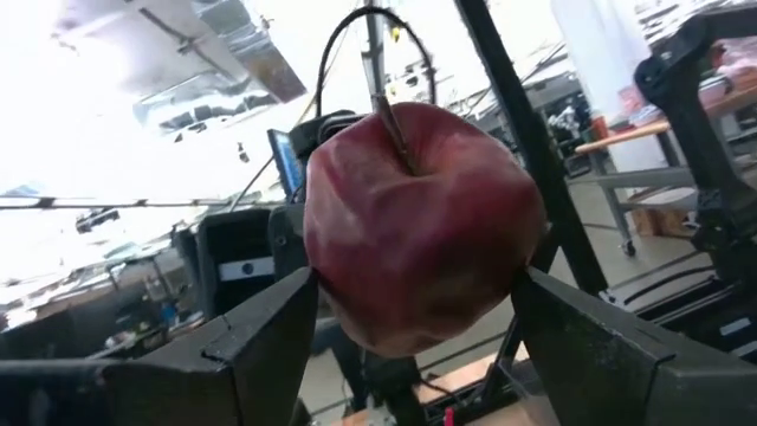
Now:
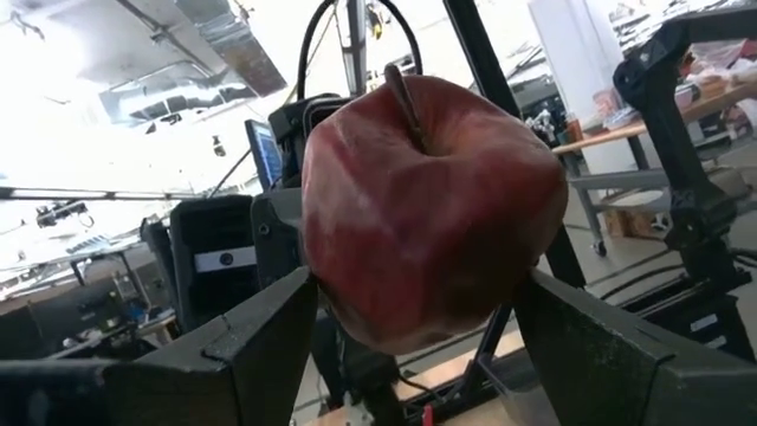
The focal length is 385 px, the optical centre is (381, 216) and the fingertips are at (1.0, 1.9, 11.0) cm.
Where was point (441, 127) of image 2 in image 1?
[427, 149]
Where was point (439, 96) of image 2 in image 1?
[427, 121]
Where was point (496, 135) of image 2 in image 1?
[474, 156]
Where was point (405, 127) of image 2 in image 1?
[393, 150]
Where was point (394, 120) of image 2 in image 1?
[383, 144]
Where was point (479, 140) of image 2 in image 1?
[459, 161]
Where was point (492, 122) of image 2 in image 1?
[473, 144]
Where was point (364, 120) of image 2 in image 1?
[355, 145]
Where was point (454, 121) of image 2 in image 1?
[439, 143]
